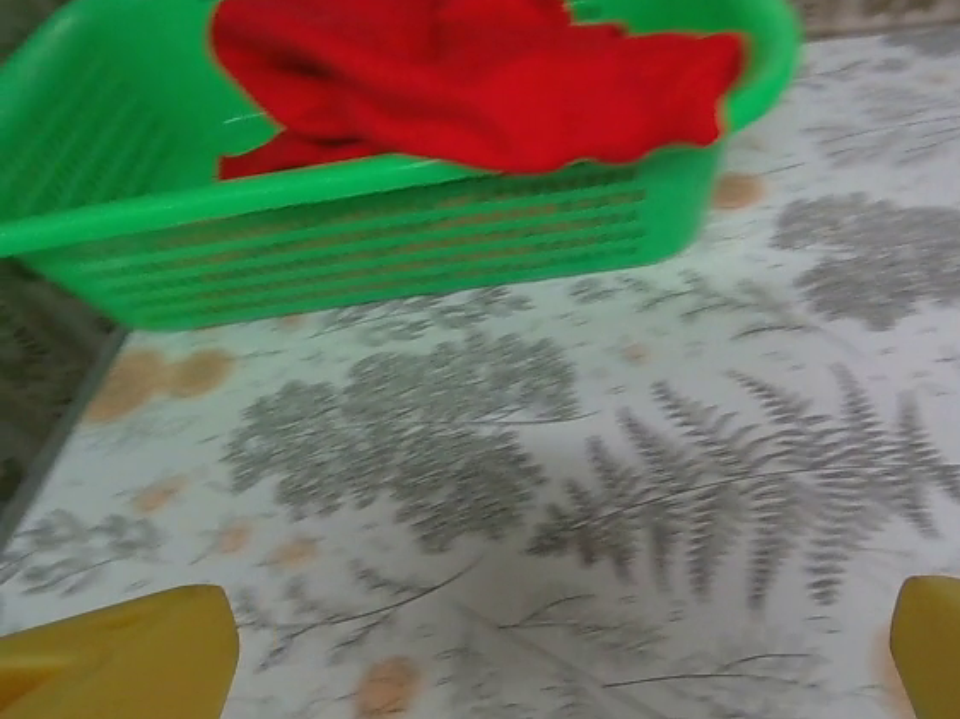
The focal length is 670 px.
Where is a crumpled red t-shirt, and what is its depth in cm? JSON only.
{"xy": [462, 69], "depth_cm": 22.0}
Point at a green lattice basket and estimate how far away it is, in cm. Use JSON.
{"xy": [359, 239], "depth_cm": 27.7}
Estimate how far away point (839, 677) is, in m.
0.202
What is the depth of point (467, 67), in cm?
22.1
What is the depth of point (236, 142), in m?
0.442
